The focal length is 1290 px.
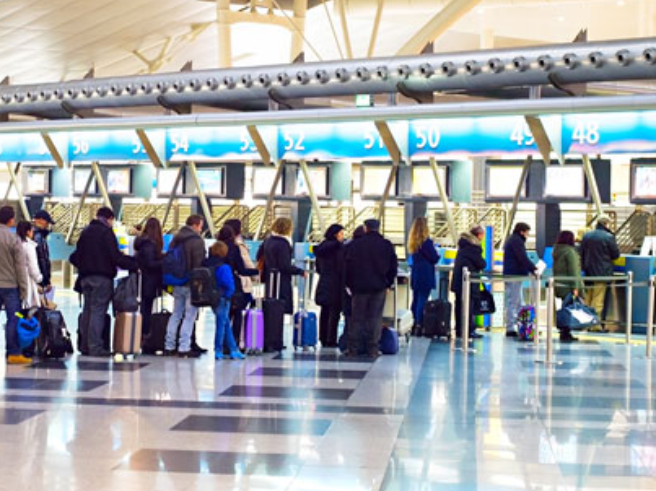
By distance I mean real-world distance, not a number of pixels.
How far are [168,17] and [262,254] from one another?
555 inches

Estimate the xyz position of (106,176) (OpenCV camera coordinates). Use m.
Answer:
(-4.62, -1.45, 26.77)

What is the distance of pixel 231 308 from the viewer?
14970mm

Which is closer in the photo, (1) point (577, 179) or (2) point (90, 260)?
(2) point (90, 260)

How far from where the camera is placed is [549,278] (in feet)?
48.6

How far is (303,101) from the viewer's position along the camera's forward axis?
1956 cm

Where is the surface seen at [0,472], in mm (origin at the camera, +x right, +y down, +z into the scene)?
(-1803, 1253, 7027)

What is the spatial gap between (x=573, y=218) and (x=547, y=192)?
10880mm

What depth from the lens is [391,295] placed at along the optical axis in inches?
759

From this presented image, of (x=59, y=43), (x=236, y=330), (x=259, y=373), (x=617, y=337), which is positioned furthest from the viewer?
(x=59, y=43)

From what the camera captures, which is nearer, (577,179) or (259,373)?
(259,373)

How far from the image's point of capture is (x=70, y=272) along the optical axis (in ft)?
95.7

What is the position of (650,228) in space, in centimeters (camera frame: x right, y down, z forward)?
(568, -30, 2323)

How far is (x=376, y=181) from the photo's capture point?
86.5 feet

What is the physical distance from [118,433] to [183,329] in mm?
5934

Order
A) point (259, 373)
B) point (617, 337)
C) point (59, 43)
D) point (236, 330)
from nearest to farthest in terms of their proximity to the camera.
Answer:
1. point (259, 373)
2. point (236, 330)
3. point (617, 337)
4. point (59, 43)

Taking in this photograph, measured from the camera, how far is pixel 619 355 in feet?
50.9

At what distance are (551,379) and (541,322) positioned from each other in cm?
713

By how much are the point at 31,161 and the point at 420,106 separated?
27.8ft

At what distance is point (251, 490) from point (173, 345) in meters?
7.98

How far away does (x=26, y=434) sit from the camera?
836 centimetres

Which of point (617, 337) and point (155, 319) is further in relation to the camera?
point (617, 337)

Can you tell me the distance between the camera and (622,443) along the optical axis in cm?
863
